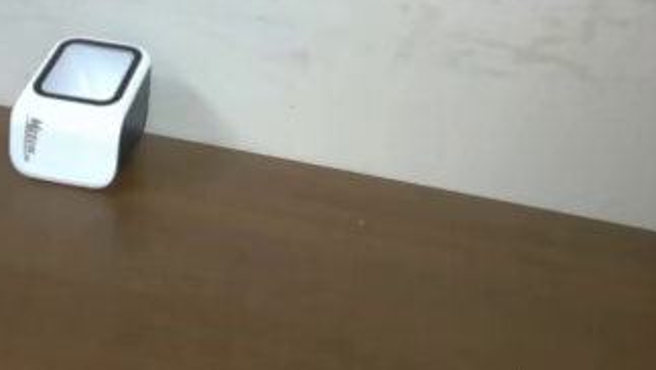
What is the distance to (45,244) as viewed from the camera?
434mm

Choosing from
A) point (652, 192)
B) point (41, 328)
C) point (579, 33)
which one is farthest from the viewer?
point (652, 192)

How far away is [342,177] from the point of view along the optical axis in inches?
24.40

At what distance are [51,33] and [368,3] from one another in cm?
30.0

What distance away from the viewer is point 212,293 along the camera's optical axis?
1.383 feet

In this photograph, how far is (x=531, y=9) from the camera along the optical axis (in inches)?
22.61

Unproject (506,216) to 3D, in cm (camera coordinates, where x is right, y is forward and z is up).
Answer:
(15.5, 60.6, -2.9)

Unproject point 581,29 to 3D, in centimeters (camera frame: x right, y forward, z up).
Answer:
(20.5, 57.8, 12.6)

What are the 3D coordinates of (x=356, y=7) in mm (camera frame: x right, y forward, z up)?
(22, 584, 152)

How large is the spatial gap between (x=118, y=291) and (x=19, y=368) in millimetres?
88

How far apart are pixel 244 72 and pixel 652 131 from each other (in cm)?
35.9

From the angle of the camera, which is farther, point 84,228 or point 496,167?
point 496,167

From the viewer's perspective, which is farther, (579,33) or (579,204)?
(579,204)

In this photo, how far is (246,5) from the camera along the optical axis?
590 mm

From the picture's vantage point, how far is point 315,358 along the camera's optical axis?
38.2 cm

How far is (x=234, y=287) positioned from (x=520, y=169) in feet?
1.044

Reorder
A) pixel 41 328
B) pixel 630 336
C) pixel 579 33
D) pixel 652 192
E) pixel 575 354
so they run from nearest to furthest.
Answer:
pixel 41 328, pixel 575 354, pixel 630 336, pixel 579 33, pixel 652 192

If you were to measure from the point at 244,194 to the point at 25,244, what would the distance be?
0.626 feet

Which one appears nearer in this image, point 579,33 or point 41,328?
point 41,328

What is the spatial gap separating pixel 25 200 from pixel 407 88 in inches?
13.40

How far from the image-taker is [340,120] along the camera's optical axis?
2.048ft

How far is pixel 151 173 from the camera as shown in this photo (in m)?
0.560

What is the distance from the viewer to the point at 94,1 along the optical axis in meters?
0.598
